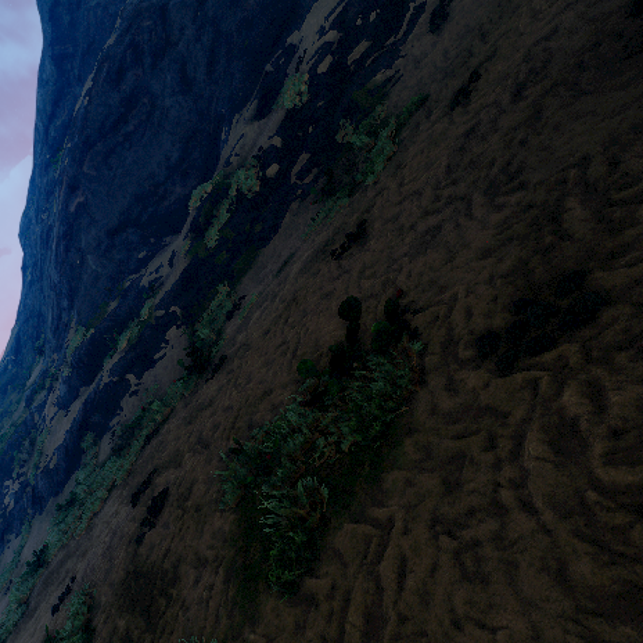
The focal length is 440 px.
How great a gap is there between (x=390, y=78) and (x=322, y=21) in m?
4.19

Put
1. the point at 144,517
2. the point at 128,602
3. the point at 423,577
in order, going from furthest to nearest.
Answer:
the point at 144,517 > the point at 128,602 > the point at 423,577

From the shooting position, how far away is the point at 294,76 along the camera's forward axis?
13748 mm

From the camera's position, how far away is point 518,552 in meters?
1.98

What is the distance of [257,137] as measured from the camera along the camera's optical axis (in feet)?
51.1

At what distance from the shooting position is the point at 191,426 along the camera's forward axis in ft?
27.0

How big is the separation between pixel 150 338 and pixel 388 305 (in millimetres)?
13135

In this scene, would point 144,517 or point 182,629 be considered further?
point 144,517

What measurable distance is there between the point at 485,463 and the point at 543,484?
0.37 meters

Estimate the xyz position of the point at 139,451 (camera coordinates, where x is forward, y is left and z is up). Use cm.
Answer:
(1077, 462, -330)

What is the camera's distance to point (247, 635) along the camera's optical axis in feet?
9.98

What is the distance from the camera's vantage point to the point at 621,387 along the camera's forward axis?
2126 mm

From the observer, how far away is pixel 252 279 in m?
12.4

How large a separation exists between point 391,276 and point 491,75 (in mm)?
3805

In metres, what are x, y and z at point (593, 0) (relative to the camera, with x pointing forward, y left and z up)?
(5.56, -3.07, 3.59)

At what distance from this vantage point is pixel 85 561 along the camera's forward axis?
8.31 metres

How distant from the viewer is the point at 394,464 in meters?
3.03

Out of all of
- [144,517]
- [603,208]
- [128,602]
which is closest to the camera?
[603,208]

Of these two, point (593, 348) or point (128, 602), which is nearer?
point (593, 348)

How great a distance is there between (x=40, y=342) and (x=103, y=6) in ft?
71.9

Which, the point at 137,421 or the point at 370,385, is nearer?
the point at 370,385

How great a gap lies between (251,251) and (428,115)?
21.4 feet

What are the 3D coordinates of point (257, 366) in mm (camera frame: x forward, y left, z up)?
(7235, 1072, -773)
